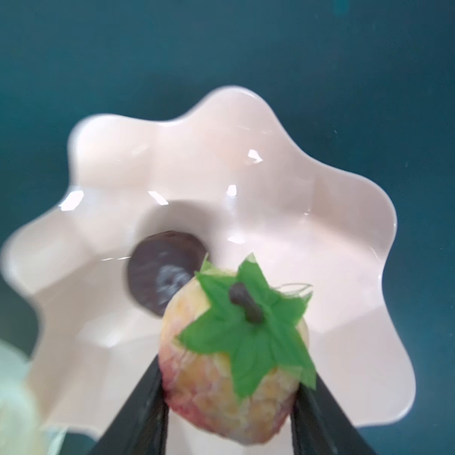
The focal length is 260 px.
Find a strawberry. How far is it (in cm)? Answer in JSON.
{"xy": [235, 364], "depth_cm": 6.5}
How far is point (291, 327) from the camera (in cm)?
7.2
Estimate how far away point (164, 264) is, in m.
0.173
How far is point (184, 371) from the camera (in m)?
0.068
